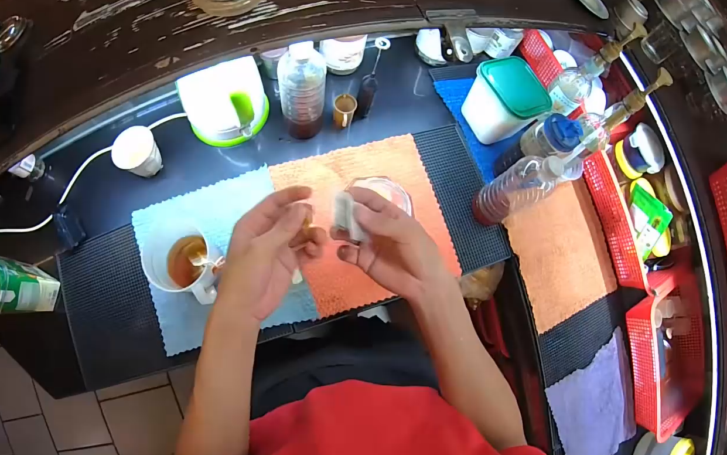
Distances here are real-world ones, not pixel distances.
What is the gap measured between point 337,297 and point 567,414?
0.594 metres

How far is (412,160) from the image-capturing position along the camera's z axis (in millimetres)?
706

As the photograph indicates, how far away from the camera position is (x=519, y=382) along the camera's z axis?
90.2 centimetres

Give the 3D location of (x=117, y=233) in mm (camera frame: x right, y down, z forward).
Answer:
(-475, -2, 584)

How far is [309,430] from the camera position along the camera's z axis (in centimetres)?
31.1

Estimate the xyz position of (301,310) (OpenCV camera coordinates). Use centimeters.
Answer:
(-10.5, 14.2, 60.0)

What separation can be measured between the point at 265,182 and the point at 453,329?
42.9cm

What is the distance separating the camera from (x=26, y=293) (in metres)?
0.426

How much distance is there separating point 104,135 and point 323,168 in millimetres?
573

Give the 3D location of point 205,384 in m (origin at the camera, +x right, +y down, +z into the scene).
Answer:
(-0.153, 0.153, 0.305)

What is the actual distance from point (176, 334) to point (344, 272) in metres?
0.323

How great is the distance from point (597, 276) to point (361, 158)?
0.615m

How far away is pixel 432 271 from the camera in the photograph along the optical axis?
1.233 feet

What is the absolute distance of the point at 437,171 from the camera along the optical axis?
71.1 centimetres

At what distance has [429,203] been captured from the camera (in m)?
0.684

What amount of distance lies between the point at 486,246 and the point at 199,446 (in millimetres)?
606

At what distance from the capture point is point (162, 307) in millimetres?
566

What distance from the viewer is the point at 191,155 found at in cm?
69.1
